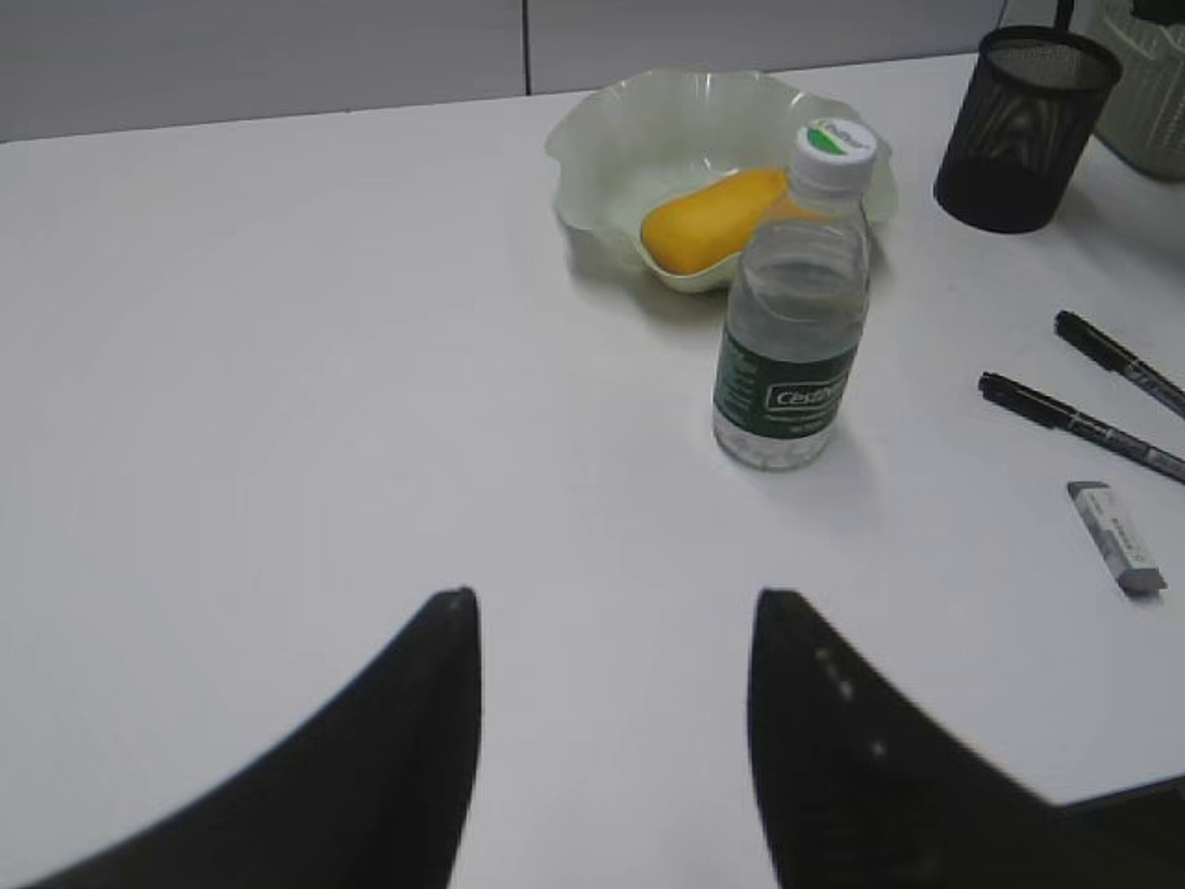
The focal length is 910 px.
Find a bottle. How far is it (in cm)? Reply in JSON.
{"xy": [800, 286], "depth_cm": 37.3}
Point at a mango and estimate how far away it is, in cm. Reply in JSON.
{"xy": [689, 232], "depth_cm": 51.4}
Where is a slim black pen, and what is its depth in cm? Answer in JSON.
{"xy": [1013, 397], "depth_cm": 47.8}
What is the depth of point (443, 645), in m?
0.100
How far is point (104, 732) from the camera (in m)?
0.354
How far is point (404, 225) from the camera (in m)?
0.584
